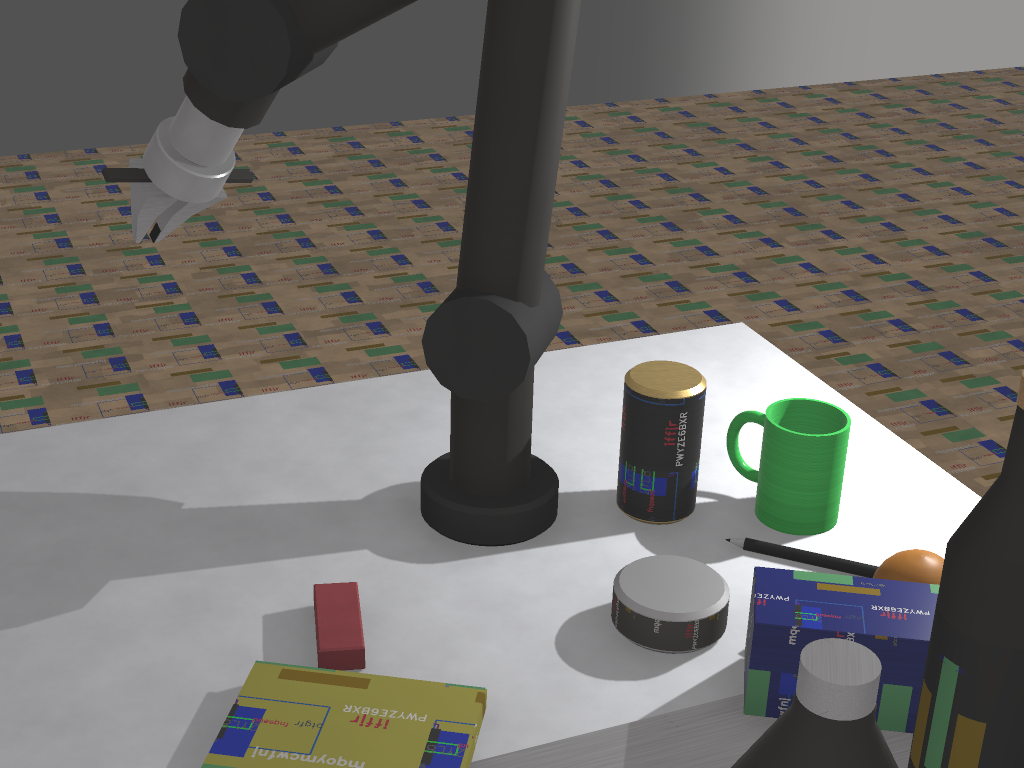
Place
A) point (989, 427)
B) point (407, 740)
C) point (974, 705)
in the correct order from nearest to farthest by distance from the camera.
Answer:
point (974, 705)
point (407, 740)
point (989, 427)

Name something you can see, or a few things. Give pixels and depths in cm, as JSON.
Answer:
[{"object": "box", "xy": [840, 614], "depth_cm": 102.9}, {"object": "block", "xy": [339, 626], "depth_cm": 109.9}]

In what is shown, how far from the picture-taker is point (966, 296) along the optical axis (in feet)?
13.753

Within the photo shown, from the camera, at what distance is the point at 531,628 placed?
3.731 feet

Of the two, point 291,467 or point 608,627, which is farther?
point 291,467

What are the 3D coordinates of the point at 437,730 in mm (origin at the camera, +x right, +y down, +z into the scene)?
(-48, 224, 1003)

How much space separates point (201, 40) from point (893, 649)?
62.9cm

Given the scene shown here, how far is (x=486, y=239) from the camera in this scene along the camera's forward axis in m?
1.148

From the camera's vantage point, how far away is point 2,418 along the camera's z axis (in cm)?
338.4

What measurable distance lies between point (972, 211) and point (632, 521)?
384.8cm

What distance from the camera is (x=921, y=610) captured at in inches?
40.80

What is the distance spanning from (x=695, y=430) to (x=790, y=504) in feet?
0.326

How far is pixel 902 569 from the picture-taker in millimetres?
1107

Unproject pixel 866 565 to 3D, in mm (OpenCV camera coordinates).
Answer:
(276, 141, 1210)

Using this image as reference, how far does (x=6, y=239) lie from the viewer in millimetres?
4363

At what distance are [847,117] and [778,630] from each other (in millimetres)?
4992

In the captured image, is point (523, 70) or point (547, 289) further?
point (547, 289)

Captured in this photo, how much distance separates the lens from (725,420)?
4.762 feet
